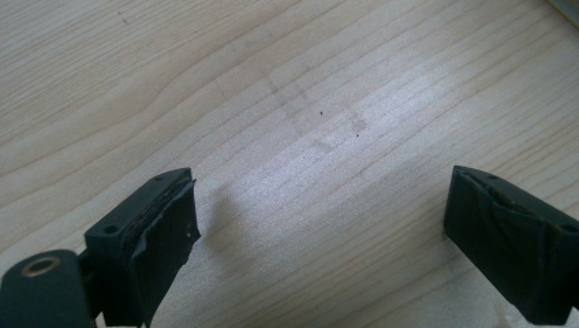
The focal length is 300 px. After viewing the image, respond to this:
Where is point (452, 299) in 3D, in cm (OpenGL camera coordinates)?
(5.4, -4.5, -9.8)

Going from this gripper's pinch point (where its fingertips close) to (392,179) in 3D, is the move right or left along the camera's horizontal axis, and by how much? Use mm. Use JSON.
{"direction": "right", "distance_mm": 28}

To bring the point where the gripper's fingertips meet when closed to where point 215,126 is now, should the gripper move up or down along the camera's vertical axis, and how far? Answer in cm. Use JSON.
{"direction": "up", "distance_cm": 2.3}

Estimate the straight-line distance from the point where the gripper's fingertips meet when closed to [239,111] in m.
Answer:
0.04

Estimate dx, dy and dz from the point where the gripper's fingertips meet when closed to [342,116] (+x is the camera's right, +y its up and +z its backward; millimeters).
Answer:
(11, 26, -2)

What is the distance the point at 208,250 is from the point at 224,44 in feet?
0.28

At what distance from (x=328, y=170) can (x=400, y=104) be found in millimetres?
38

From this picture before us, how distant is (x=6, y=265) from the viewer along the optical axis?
0.11 m

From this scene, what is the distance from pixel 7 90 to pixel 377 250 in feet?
0.56

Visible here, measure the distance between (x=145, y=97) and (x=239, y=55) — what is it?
44mm

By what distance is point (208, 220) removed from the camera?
4.37 inches

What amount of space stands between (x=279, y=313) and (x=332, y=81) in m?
0.09

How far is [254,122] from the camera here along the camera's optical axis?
118mm

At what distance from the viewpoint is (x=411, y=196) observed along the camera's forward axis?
106mm

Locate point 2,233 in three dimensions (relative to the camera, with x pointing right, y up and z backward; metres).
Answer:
(-0.114, -0.027, -0.117)

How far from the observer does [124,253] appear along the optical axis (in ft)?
0.20

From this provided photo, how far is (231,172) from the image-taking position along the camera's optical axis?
114 millimetres

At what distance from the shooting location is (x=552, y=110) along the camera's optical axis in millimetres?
109

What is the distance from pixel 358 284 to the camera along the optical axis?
0.10 m

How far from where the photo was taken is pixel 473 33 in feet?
0.39

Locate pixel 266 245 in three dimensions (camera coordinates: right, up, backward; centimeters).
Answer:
(-0.8, -2.9, -10.7)

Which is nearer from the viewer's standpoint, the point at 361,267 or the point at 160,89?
the point at 361,267

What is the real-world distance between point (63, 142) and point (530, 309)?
164 millimetres
